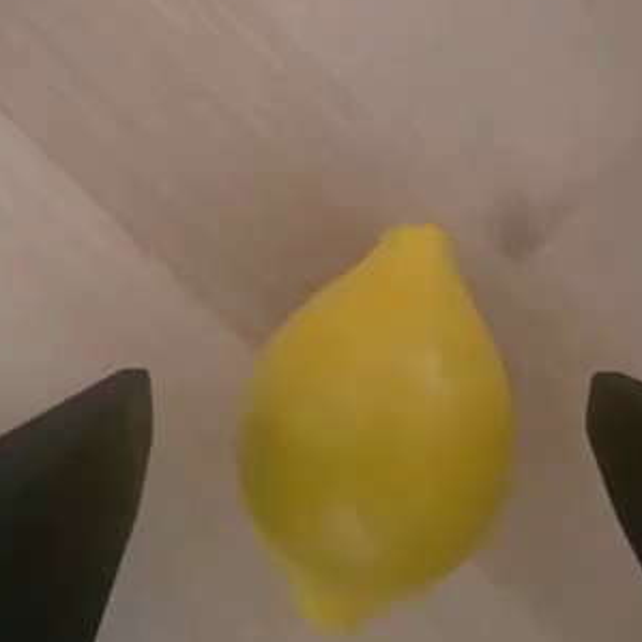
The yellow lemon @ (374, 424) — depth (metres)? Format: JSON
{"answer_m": 0.099}
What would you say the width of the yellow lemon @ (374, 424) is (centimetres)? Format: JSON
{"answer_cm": 4.5}
